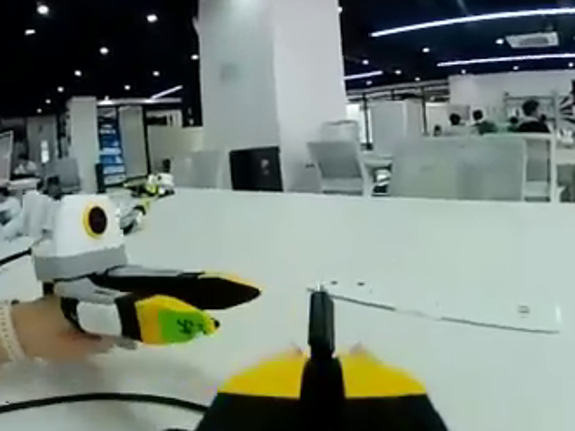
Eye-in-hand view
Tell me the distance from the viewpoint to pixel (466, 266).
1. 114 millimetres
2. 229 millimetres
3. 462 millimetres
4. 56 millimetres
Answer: 3. 462 millimetres
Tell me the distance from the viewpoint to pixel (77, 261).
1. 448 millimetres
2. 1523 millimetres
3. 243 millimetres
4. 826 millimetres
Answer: 3. 243 millimetres
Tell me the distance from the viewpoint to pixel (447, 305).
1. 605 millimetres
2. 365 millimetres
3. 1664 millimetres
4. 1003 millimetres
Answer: 2. 365 millimetres
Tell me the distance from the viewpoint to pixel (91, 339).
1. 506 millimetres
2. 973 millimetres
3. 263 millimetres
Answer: 3. 263 millimetres
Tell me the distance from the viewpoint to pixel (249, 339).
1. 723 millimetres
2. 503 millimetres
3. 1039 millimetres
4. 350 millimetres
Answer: 4. 350 millimetres
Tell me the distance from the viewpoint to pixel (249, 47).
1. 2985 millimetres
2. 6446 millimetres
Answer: 1. 2985 millimetres
